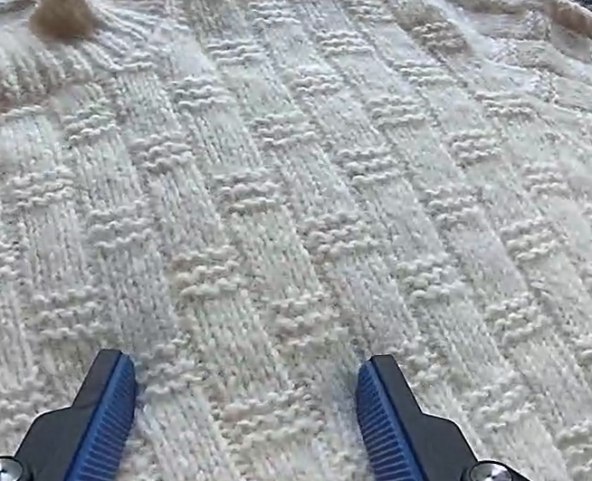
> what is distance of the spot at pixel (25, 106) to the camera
I'd say 15.2 cm.
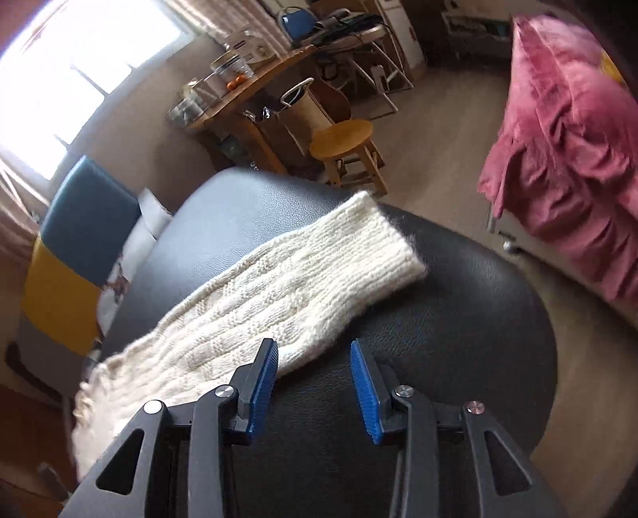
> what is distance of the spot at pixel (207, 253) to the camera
I'd say 26.6 cm.
